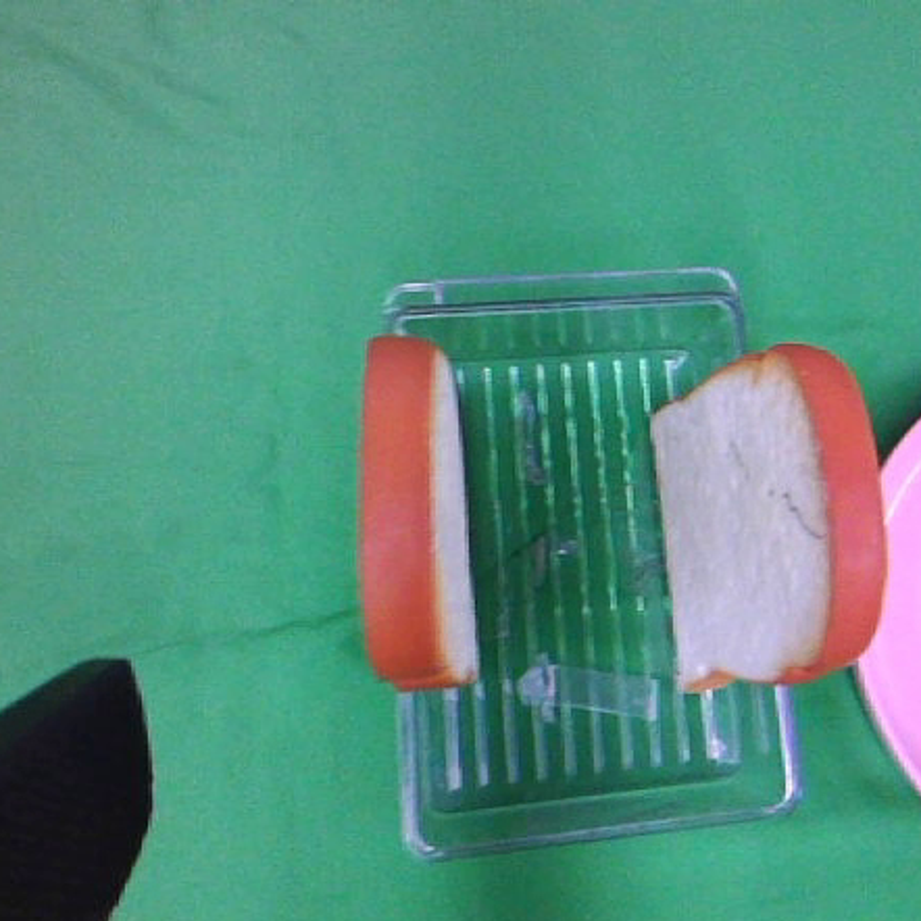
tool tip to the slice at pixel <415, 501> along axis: 5.8 inches
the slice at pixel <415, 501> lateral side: left
